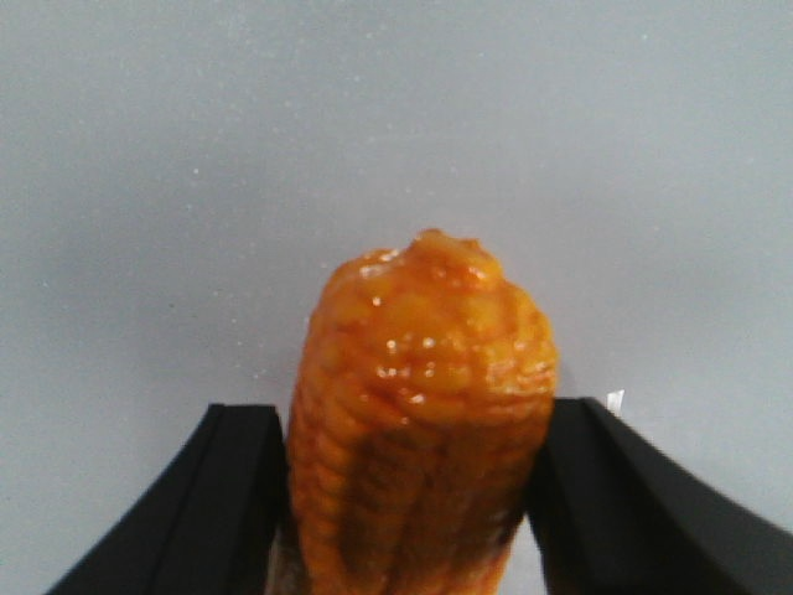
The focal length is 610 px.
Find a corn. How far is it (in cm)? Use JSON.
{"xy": [423, 403], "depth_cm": 8.8}
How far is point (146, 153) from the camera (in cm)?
13.3
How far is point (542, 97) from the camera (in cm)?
12.4
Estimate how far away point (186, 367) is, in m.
0.14
